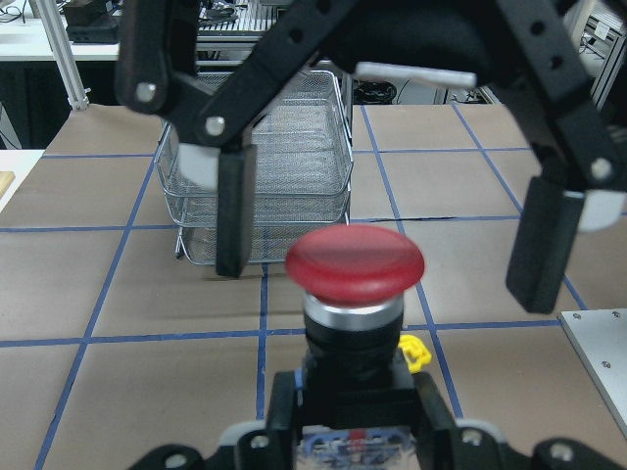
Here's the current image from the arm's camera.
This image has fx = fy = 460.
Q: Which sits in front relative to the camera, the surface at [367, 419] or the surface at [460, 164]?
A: the surface at [367, 419]
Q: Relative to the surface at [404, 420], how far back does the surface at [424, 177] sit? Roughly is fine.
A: approximately 67 cm
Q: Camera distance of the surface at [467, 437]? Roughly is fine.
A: approximately 12 cm
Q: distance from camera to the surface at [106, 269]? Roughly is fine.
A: approximately 64 cm
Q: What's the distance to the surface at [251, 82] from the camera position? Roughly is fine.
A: approximately 12 cm
